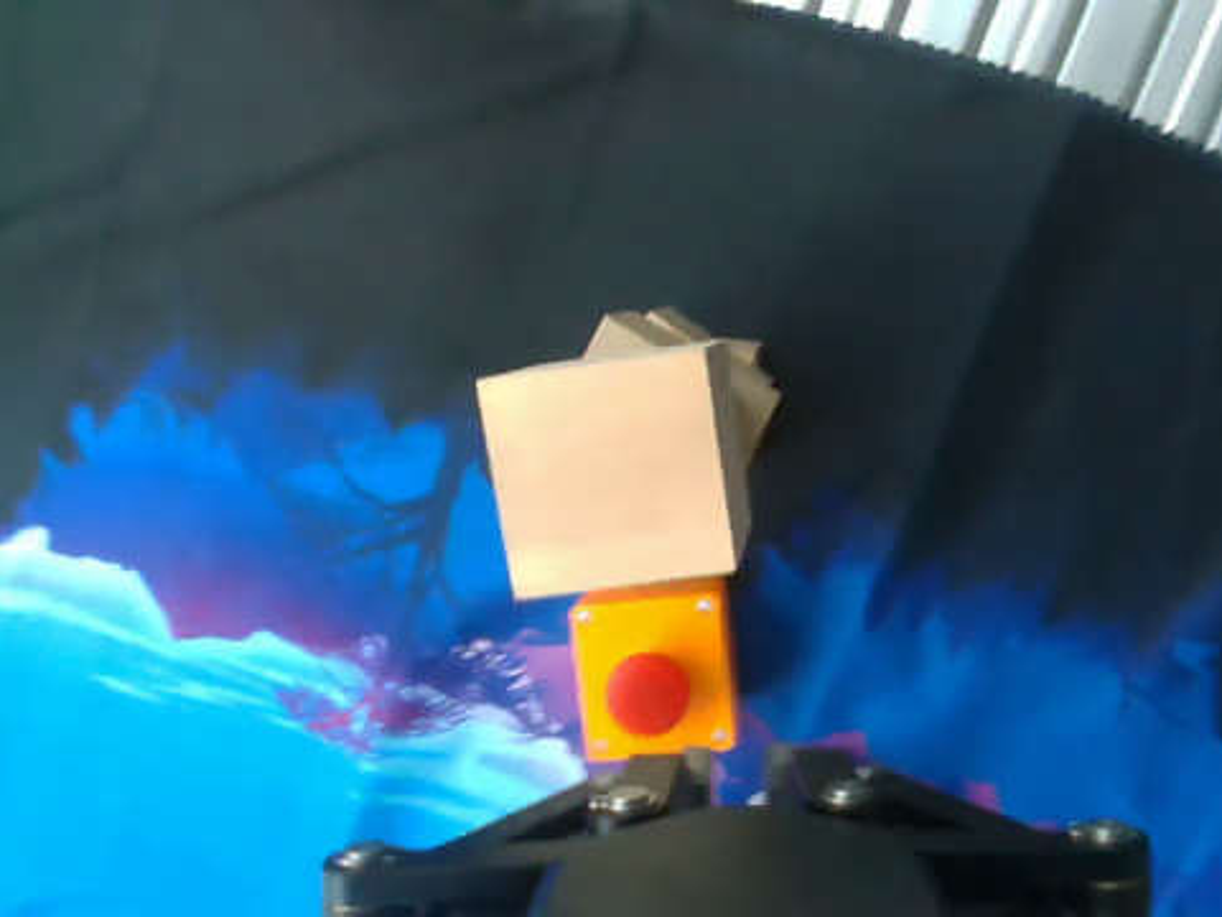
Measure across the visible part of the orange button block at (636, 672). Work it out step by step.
True size ≈ 7.4 cm
Opposite edges: (579, 679), (731, 662)
Apparent size = √((731 − 579)² + (679 − 662)²) = 153 px
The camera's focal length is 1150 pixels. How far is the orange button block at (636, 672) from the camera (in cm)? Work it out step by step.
Depth = focal length × true size ÷ apparent size = 1150 × 7.4 ÷ 153 = 55.6 cm
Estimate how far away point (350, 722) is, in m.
0.633
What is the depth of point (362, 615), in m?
0.623
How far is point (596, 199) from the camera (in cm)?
57.9
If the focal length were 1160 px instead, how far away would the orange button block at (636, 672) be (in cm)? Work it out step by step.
Depth = focal length × true size ÷ apparent size = 1160 × 7.4 ÷ 153 = 56.1 cm
